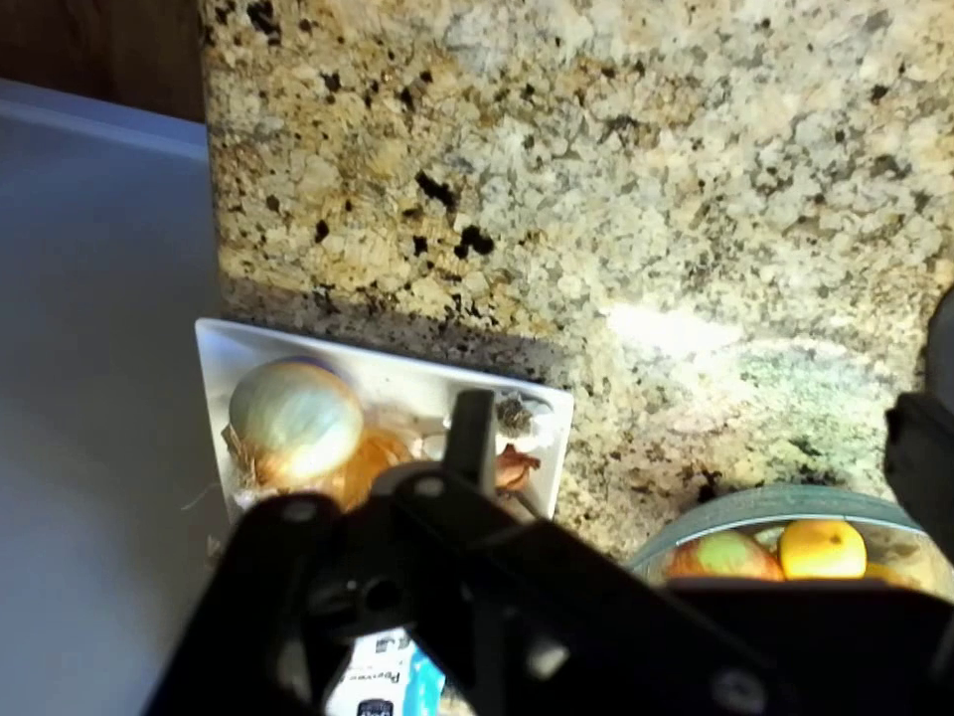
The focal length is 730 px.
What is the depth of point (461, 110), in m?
0.43
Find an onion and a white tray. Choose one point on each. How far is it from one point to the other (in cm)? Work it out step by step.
Onion: at (296, 419), depth: about 48.2 cm
White tray: at (410, 384), depth: about 52.3 cm
Gap in the image plane: about 7.0 cm
Depth gap = 52.3 - 48.2 = 4.1 cm
Distance = sqrt(gap in the image plane^2 + depth gap^2) = sqrt(7.0^2 + 4.1^2) = 8.1 cm
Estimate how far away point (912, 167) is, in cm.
41.1
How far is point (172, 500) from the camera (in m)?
0.72
